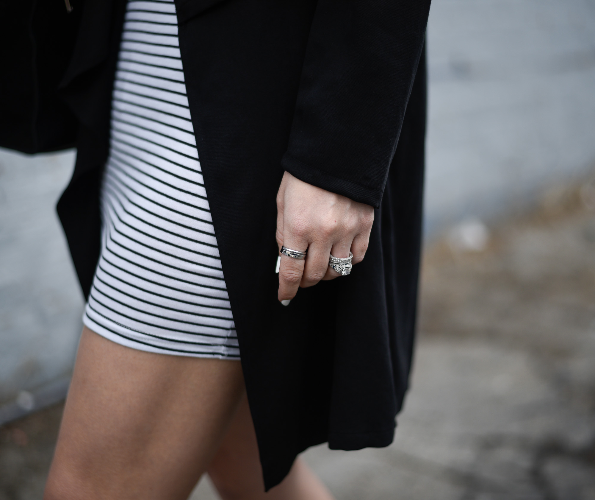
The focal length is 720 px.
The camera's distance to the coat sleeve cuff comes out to 70.1 cm.
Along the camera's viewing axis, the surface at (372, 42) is 69.5 cm out.
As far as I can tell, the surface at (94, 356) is 79.2 cm from the camera.
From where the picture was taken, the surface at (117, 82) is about 88.4 cm away.
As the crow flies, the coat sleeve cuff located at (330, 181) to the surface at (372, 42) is 14.0 cm.
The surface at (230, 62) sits 74.9 cm from the camera.
